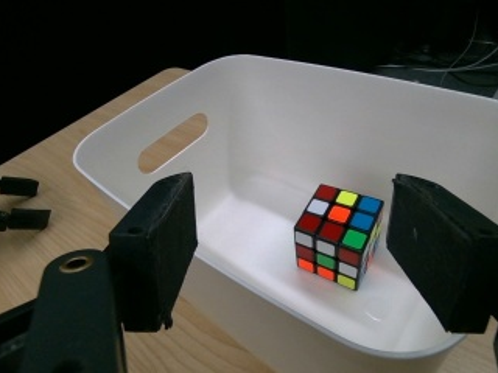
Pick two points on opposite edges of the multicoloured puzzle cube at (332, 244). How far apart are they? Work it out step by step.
True size ≈ 7.7 cm
Endpoints: (319, 276), (354, 192)
Size in the image = √((354 − 319)² + (276 − 192)²) = 91 px
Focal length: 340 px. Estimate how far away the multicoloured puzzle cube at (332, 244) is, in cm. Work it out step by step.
Depth = focal length × true size / size in the image = 340 × 7.7 / 91 = 28.8 cm
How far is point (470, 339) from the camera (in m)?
0.246
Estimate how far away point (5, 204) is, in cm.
44.6
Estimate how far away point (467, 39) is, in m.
1.763
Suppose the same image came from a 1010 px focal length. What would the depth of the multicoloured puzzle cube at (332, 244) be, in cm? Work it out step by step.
Depth = focal length × true size / size in the image = 1010 × 7.7 / 91 = 85.5 cm
